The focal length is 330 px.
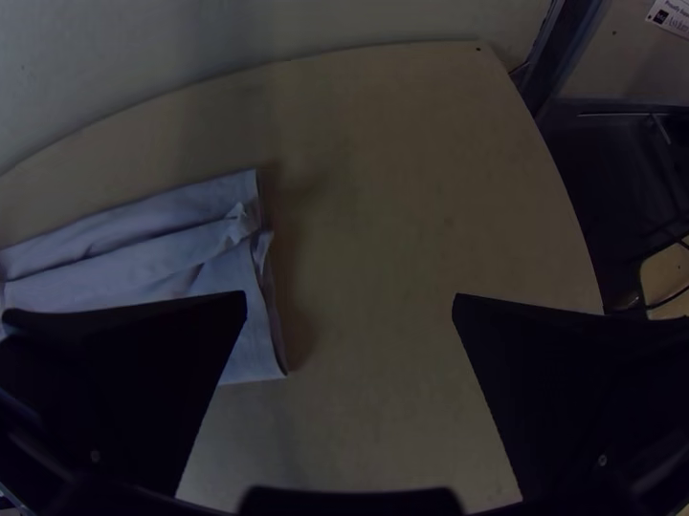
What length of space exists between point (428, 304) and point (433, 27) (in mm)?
339

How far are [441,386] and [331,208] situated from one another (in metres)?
0.184

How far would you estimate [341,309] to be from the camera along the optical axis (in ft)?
0.897

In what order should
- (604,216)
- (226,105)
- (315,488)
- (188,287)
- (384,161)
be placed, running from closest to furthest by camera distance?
(315,488) → (188,287) → (384,161) → (226,105) → (604,216)

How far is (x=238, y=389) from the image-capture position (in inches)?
10.24

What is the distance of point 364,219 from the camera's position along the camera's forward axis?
0.290m

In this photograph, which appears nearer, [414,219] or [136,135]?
[414,219]

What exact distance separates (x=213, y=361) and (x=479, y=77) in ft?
1.290

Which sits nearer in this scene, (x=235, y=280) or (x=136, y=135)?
(x=235, y=280)

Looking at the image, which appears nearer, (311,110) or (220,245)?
(220,245)

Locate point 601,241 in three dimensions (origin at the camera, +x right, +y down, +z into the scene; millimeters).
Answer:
(1115, -34, 1112)

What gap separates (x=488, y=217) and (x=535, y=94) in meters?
0.368

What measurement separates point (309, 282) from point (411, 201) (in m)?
0.117

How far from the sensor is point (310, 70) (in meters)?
0.338

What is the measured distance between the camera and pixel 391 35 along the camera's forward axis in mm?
341

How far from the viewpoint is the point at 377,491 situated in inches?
9.13

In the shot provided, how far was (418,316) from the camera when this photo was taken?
0.878ft

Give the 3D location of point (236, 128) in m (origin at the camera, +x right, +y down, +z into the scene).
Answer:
(-0.118, -0.138, 0.324)

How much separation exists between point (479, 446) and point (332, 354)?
15.6 cm

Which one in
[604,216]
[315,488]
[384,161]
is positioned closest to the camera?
[315,488]

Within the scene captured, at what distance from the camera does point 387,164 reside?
0.992 ft

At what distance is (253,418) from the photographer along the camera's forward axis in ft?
0.831

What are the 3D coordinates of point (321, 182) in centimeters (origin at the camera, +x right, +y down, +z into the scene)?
(-2.2, -7.1, 30.2)
